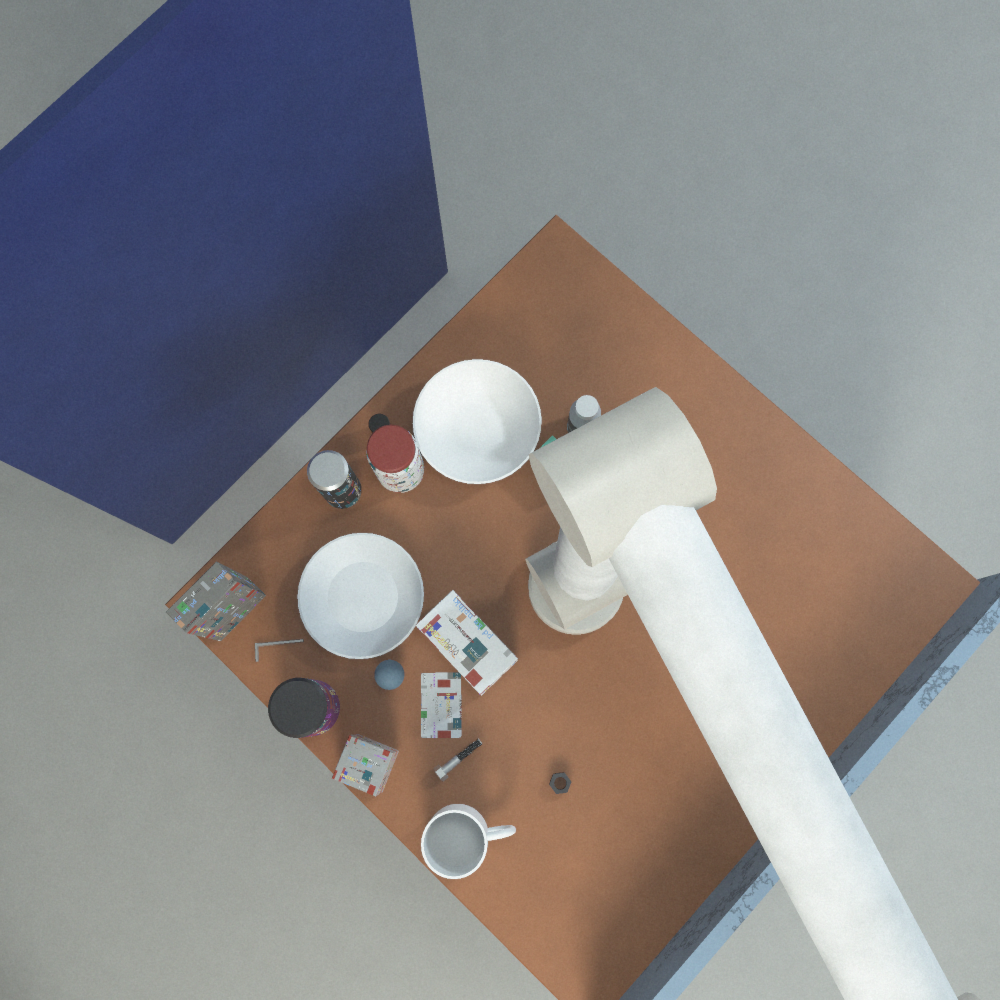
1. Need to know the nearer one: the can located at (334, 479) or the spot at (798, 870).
The spot at (798, 870)
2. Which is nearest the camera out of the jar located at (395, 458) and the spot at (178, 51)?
The spot at (178, 51)
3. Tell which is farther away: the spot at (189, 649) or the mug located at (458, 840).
The spot at (189, 649)
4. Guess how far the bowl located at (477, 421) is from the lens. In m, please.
Roughly 1.51 m
